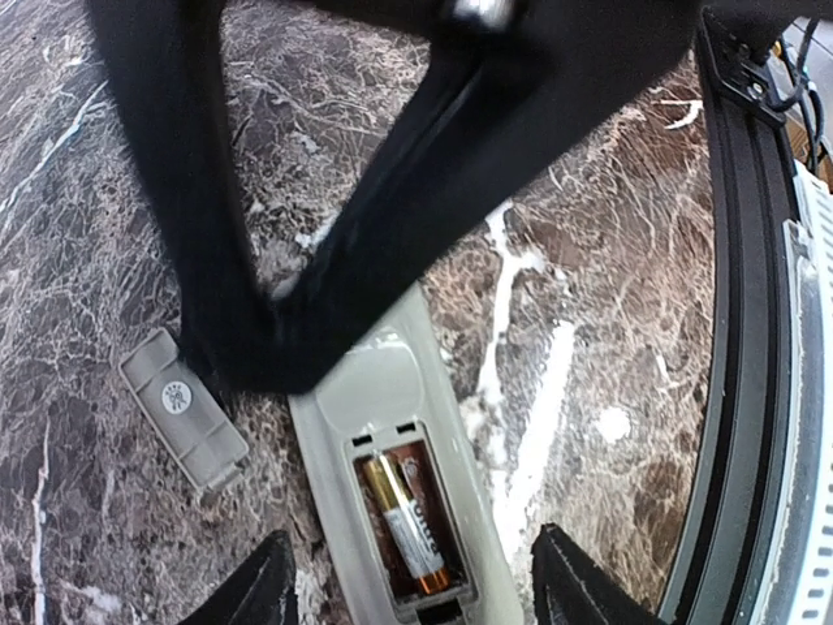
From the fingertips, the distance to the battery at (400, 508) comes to 23 millimeters.
